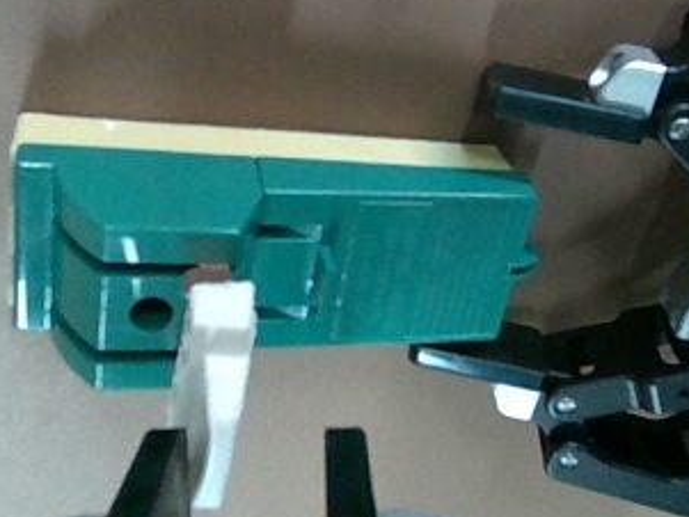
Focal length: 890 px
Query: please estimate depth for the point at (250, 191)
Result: Roughly 0.187 m.
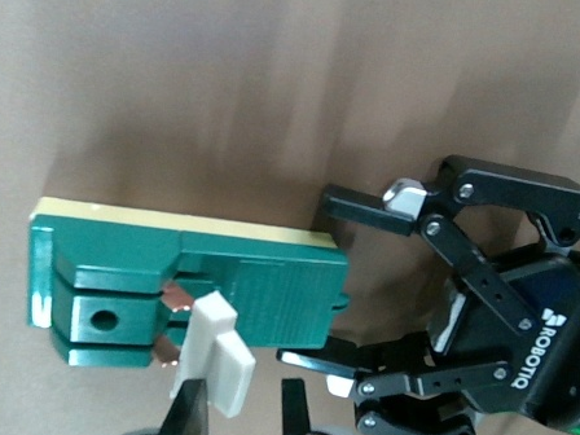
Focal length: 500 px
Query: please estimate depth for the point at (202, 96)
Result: Roughly 0.191 m.
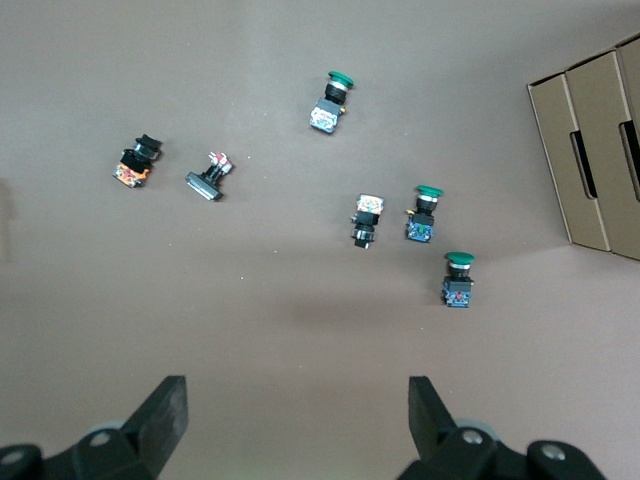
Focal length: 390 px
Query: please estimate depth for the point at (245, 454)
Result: Roughly 0.657 m.
